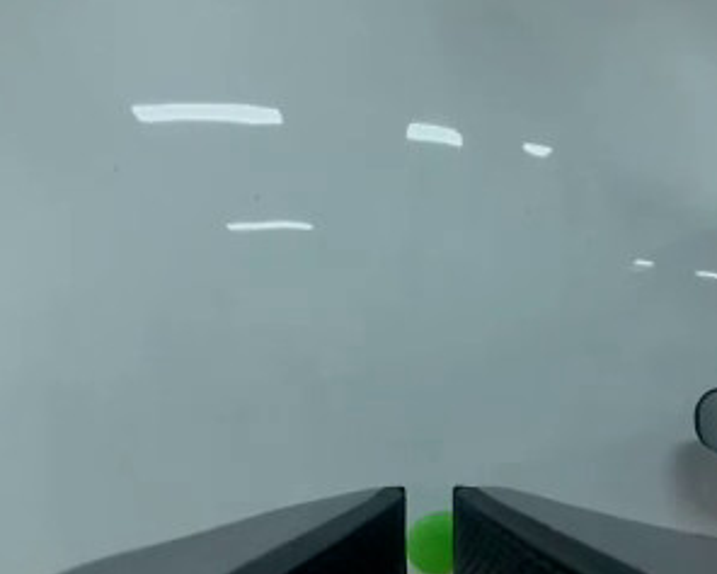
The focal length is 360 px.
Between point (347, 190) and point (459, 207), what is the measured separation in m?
0.051

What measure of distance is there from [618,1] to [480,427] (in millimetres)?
299

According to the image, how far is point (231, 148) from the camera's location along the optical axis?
17.4 cm

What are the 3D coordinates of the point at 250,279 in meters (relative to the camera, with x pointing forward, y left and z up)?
(0.163, 0.047, 0.003)

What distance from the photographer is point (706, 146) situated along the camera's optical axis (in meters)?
0.158

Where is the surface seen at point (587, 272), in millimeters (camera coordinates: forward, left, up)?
(152, -108, 8)

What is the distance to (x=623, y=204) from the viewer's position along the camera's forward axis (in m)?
0.156

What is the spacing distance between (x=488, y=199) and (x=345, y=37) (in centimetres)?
11.9

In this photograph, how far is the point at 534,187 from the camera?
161 mm

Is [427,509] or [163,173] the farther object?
[163,173]

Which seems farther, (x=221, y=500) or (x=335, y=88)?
(x=335, y=88)

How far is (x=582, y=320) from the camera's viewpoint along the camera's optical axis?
0.488 feet

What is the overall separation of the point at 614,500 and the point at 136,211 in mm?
273

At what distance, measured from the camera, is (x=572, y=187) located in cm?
15.9

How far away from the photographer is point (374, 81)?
0.575 ft

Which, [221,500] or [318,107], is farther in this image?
[318,107]

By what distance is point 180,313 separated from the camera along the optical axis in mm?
163

